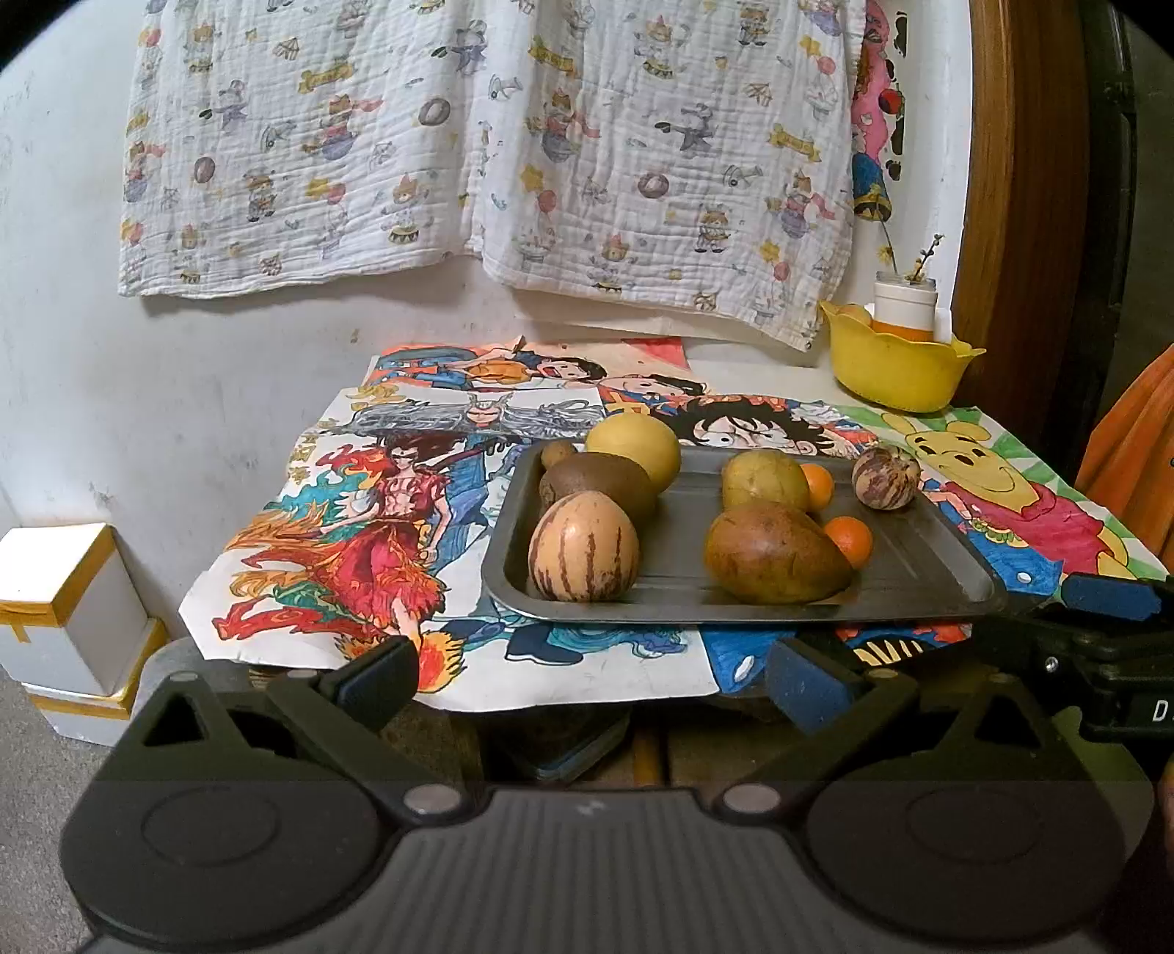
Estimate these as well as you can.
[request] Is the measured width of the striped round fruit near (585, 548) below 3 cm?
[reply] No.
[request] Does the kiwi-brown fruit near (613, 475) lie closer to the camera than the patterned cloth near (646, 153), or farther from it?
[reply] closer
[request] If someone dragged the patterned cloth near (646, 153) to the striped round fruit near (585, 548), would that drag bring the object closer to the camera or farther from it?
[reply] closer
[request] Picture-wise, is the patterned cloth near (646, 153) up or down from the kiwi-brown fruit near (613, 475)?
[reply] up
